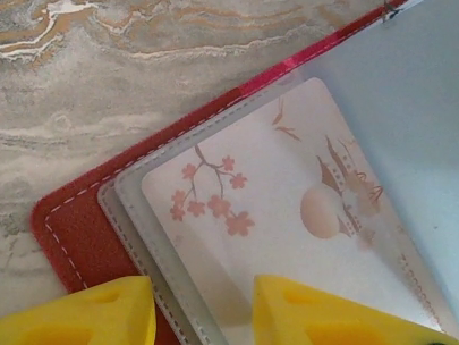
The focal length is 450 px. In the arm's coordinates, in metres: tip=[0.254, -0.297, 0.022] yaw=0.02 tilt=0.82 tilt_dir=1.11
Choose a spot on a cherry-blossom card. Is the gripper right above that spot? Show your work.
Cherry-blossom card: pixel (277, 194)
Spot straight below the gripper: (196, 299)
Gap right in the image ≈ 0.017 m
Gap up in the image ≈ 0.023 m
Image right, in the arm's axes = (cos(yaw), sin(yaw)) = (cos(0.02), sin(0.02)) = (1.000, 0.020)
Image up, in the arm's axes = (-sin(yaw), cos(yaw)) = (-0.020, 1.000)
Move = gap right × image right + gap up × image up = 0.017 × (1.000, 0.020) + 0.023 × (-0.020, 1.000) = (0.017, 0.023) m
Goal = tip + move = (0.254, -0.297) + (0.017, 0.023) = (0.271, -0.274) m
Distance to move = √(0.017² + 0.023²) = 0.029 m
Lined up (within 0.02 m)? 0.029 ≥ 0.02, so no
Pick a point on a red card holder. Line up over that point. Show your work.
Red card holder: pixel (73, 230)
Spot straight below the gripper: (196, 299)
Gap right in the image ≈ -0.026 m
Gap up in the image ≈ 0.015 m
Image right, in the arm's axes = (cos(yaw), sin(yaw)) = (cos(0.02), sin(0.02)) = (1.000, 0.020)
Image up, in the arm's axes = (-sin(yaw), cos(yaw)) = (-0.020, 1.000)
Move = gap right × image right + gap up × image up = -0.026 × (1.000, 0.020) + 0.015 × (-0.020, 1.000) = (-0.026, 0.014) m
Goal = tip + move = (0.254, -0.297) + (-0.026, 0.014) = (0.228, -0.283) m
Distance to move = √((-0.026)² + 0.014²) = 0.030 m
Lined up to begin with (within 0.02 m)? 0.030 ≥ 0.02, so no
